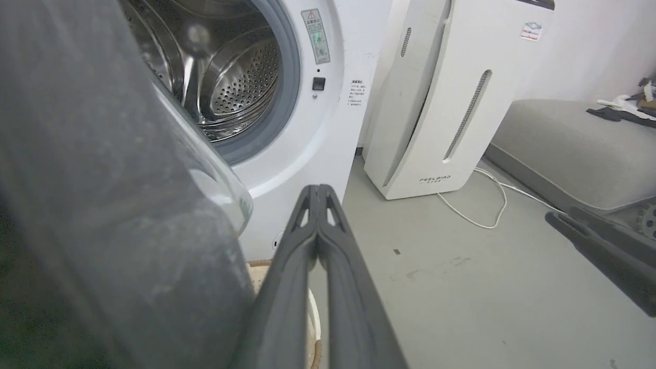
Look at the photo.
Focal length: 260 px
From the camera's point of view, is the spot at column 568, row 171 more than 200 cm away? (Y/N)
N
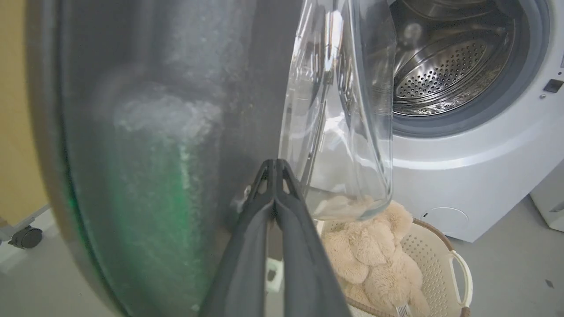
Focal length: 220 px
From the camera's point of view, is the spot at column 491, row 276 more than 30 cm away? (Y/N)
Y
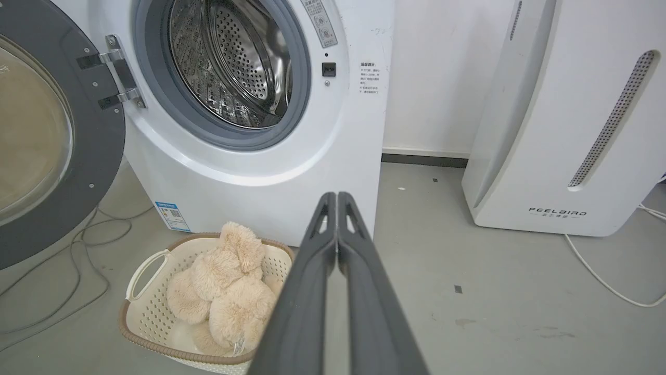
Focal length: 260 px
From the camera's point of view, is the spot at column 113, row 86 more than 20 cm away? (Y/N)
Y
